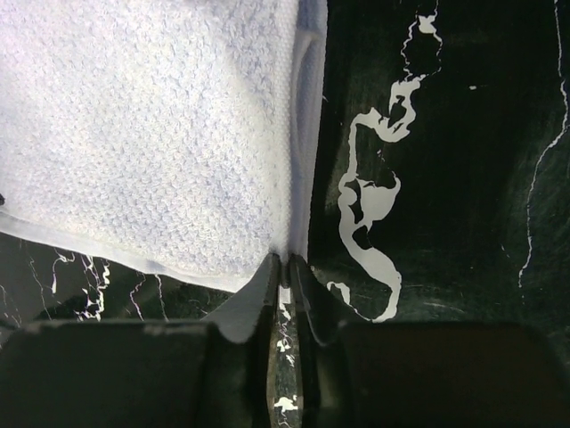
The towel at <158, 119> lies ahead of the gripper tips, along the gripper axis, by 4.7 cm.
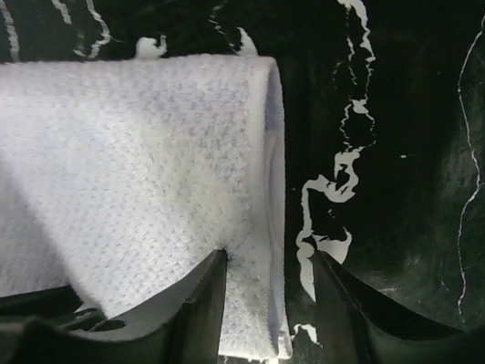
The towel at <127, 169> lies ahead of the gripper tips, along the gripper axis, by 2.6 cm.
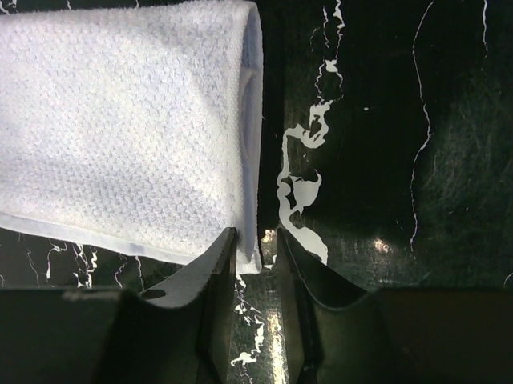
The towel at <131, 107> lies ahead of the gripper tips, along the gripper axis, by 4.8 cm.
